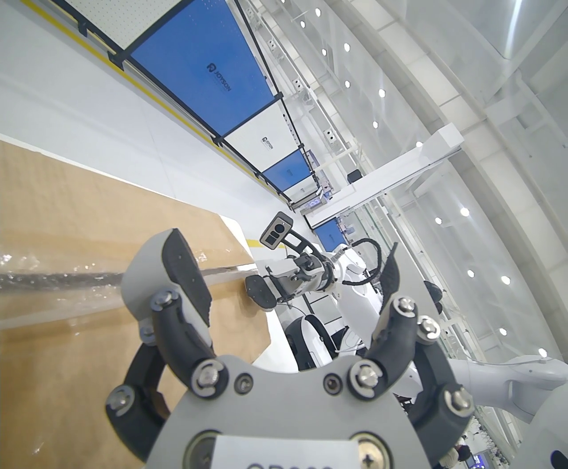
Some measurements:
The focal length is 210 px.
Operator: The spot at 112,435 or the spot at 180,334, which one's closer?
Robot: The spot at 180,334.
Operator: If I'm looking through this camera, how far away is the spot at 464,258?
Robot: Roughly 563.6 cm.
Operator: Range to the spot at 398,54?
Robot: Roughly 435.6 cm.
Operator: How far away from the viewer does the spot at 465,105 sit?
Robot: Roughly 407.8 cm.
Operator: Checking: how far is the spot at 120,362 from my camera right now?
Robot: Roughly 13.4 cm.
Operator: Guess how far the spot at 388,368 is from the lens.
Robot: Roughly 6.3 cm.
